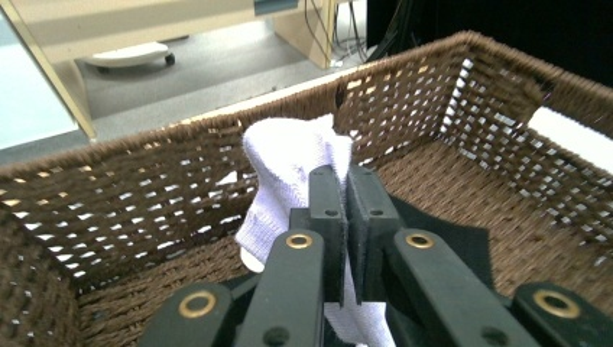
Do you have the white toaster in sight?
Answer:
No.
From where this photo was taken, how far away is the spot at (74, 258)? Roughly is fine.
Answer:
21 cm.
Verify: the basket at (130, 195) has smaller depth from the camera than the spot at (511, 86).
Answer:
Yes.
